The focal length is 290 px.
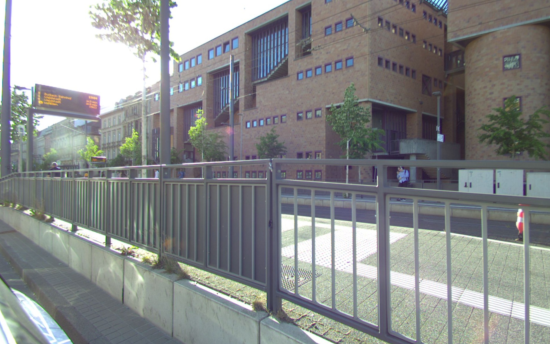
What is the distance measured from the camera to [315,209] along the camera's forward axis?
12.5m

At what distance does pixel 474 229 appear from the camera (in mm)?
7626

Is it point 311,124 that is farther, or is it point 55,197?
point 311,124

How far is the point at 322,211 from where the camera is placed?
11.4m

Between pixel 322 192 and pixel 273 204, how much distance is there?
129 inches

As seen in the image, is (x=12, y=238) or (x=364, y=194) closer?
(x=12, y=238)

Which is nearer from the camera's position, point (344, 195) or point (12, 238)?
point (12, 238)

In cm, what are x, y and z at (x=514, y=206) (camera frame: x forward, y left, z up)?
(1088, -882, -123)

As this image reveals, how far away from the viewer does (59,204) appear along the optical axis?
16.8 ft

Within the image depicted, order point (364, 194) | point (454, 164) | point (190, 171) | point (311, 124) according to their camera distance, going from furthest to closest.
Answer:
1. point (190, 171)
2. point (454, 164)
3. point (311, 124)
4. point (364, 194)

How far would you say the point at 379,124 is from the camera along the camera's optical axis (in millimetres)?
32987

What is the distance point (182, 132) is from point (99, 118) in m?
42.9

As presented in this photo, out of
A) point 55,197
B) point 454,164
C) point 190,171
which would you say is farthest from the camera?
point 190,171

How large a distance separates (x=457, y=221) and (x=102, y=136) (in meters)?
80.2

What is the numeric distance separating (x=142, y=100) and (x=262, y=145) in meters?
25.8

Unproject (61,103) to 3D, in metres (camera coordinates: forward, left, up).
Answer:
(8.40, 6.14, 1.92)

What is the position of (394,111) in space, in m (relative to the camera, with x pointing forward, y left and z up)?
(31.97, -12.99, 6.37)

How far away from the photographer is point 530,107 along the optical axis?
2268 cm

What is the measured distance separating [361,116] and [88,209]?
13.3m

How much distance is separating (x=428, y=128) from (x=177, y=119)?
3823cm

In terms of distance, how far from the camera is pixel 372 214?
10840 mm

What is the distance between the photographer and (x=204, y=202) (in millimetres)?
15665

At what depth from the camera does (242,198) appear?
648 inches
